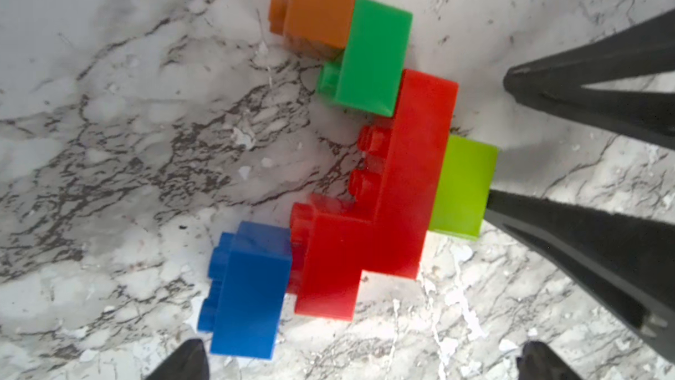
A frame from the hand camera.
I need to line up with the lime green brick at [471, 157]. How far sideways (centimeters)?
3.8 centimeters to the right.
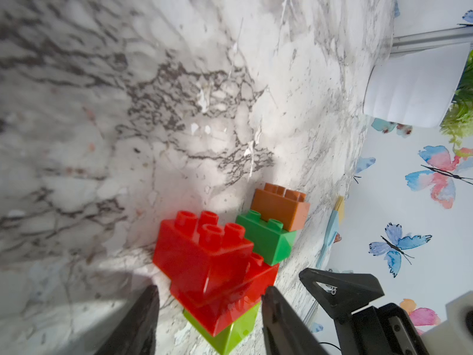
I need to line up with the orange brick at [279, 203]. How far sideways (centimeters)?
4.7 centimeters to the right.
